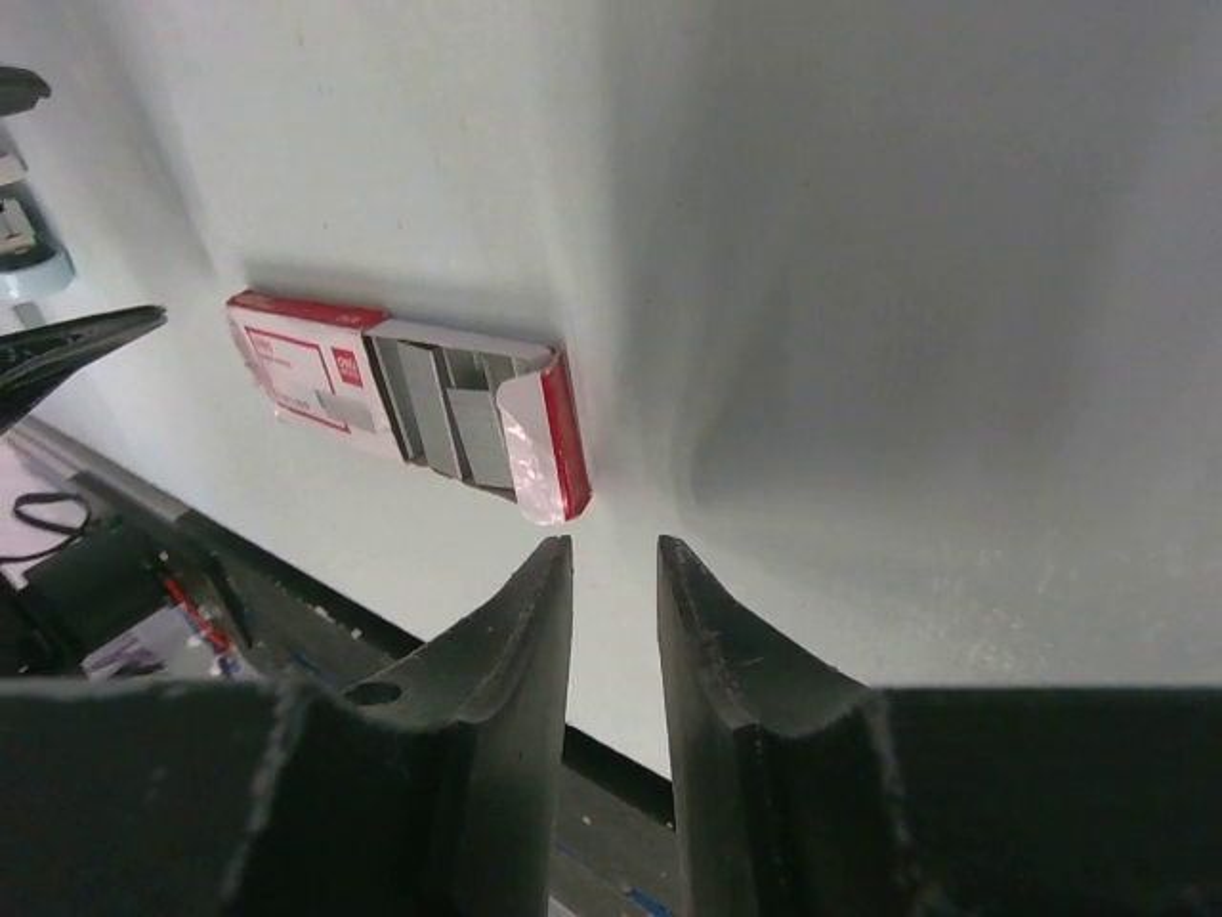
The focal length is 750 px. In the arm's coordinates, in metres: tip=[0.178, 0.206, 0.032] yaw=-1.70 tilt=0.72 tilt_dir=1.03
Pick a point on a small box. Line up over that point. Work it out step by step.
Small box: pixel (302, 348)
Where the gripper would land: (658, 511)
Error right in the picture ≈ -0.108 m
Error up in the picture ≈ 0.011 m
Picture right, in the arm's axes = (cos(yaw), sin(yaw)) = (cos(-1.70), sin(-1.70)) = (-0.129, -0.992)
Picture up, in the arm's axes = (-sin(yaw), cos(yaw)) = (0.992, -0.129)
Move = error right × picture right + error up × picture up = -0.108 × (-0.129, -0.992) + 0.011 × (0.992, -0.129) = (0.025, 0.106) m
New position = tip + move = (0.178, 0.206) + (0.025, 0.106) = (0.203, 0.312) m
Distance to move = √(0.025² + 0.106²) = 0.109 m
Lined up before moving (within 0.02 m)? 0.109 ≥ 0.02, so no
